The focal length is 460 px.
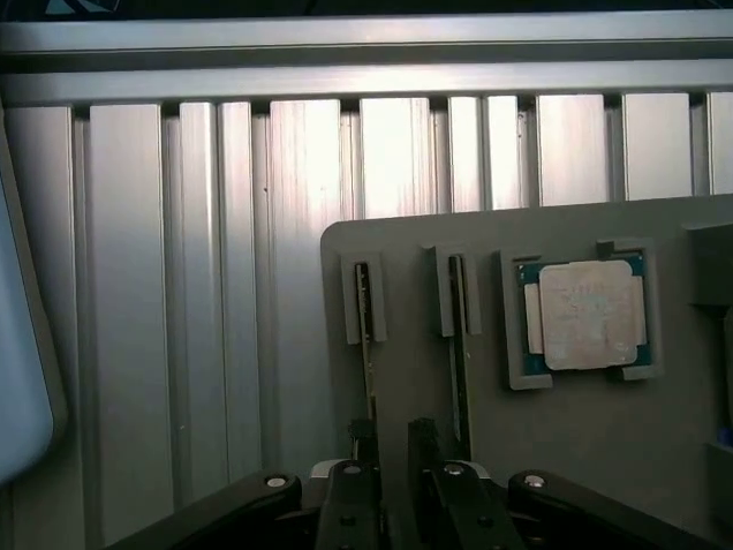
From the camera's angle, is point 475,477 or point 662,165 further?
point 662,165

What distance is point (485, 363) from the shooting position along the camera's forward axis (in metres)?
0.194

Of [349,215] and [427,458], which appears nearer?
[427,458]

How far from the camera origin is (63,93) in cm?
20.2

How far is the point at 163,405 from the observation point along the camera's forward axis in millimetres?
199

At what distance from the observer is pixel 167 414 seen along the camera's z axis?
0.652ft

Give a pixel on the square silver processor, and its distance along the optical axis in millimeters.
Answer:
(586, 316), 182 millimeters

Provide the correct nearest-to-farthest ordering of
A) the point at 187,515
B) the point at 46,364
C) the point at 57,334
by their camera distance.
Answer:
the point at 187,515, the point at 46,364, the point at 57,334

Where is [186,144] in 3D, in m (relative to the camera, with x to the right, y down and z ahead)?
(-0.081, -0.059, 0.204)

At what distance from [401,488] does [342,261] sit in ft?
0.319

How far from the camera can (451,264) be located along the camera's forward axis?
0.571 ft

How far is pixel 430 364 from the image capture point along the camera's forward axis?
19.4cm

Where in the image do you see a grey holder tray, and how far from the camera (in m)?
(413, 254), 0.196 m

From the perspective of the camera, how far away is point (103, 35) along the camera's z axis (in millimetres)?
203

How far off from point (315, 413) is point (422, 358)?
53 mm

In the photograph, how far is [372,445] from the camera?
0.409 feet

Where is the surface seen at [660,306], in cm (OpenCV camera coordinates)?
(12.9, 1.4, 19.7)

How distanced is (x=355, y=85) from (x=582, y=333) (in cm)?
14.5

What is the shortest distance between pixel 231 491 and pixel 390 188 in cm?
14.5
